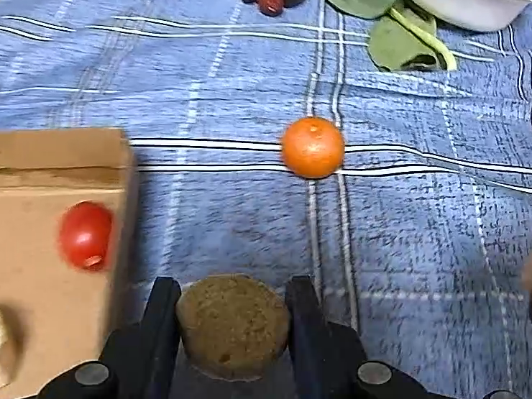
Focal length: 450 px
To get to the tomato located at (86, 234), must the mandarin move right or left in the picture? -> left
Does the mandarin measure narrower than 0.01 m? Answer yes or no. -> no
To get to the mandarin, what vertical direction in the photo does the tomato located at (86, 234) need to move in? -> up
